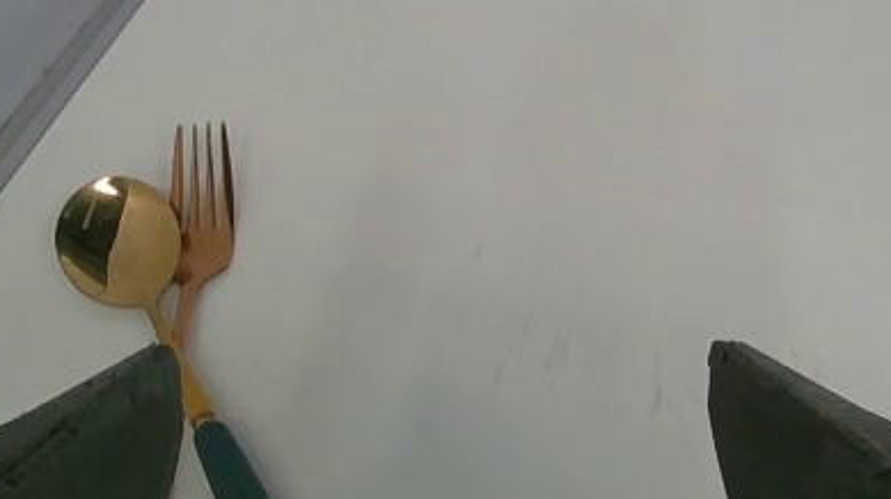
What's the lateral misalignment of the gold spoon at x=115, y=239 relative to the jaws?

left: 10.5 cm

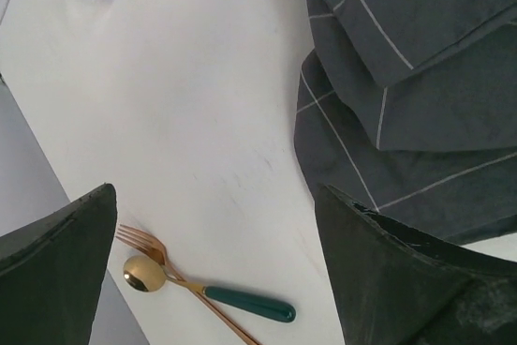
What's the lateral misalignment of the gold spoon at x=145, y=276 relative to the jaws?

left: 7.1 cm

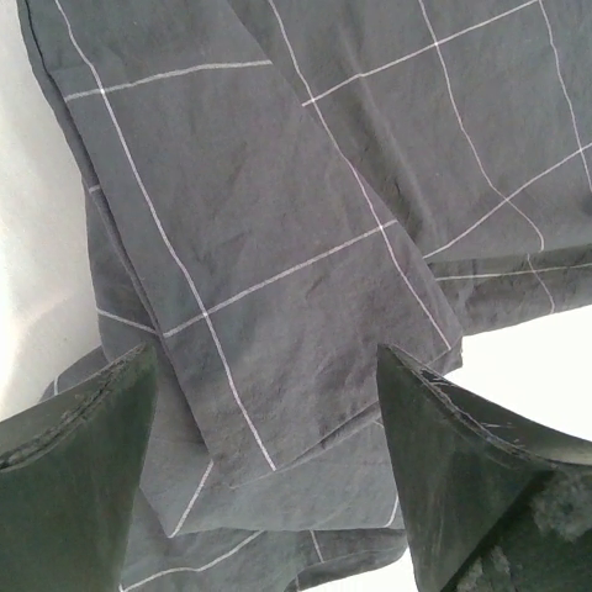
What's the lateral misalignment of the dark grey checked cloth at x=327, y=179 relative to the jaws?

right: 2.7 cm

